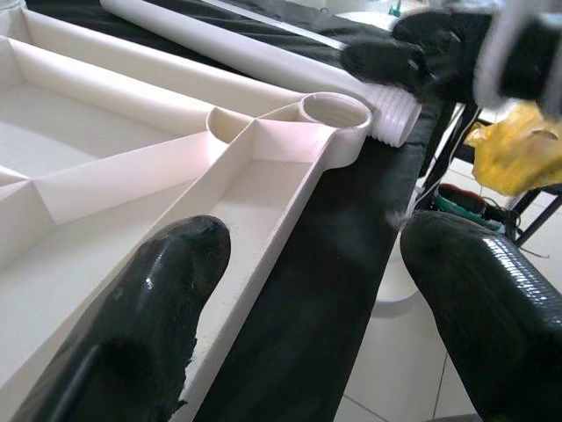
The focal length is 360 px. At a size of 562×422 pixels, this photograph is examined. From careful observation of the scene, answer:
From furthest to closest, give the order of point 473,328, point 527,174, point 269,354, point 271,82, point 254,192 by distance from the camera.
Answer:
1. point 527,174
2. point 271,82
3. point 254,192
4. point 269,354
5. point 473,328

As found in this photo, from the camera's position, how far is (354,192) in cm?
25.5

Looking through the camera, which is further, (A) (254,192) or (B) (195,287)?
(A) (254,192)

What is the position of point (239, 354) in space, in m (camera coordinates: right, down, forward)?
(-0.021, 0.064, 0.158)

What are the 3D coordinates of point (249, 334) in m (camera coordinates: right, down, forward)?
(-0.017, 0.057, 0.166)

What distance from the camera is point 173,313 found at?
6.5 cm

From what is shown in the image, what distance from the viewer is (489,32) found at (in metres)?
0.191

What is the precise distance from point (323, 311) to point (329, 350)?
20mm

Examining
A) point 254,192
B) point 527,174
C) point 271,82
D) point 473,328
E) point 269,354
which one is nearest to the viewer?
point 473,328

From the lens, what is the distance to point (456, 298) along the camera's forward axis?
0.240 ft

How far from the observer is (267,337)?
0.167 metres

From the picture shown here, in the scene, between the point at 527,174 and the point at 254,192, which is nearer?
the point at 254,192

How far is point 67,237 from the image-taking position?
18.0 cm

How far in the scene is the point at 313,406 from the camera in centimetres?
14.8

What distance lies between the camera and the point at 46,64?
26.4cm

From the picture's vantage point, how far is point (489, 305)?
2.53 inches

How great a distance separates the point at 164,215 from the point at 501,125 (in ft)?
3.543

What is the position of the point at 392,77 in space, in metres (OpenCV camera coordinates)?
(0.071, -0.089, 0.239)

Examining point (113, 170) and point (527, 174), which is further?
point (527, 174)

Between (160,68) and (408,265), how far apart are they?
292 mm

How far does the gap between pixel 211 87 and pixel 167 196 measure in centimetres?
13.3

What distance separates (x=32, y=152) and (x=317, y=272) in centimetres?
19.0

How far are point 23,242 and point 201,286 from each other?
0.471 feet
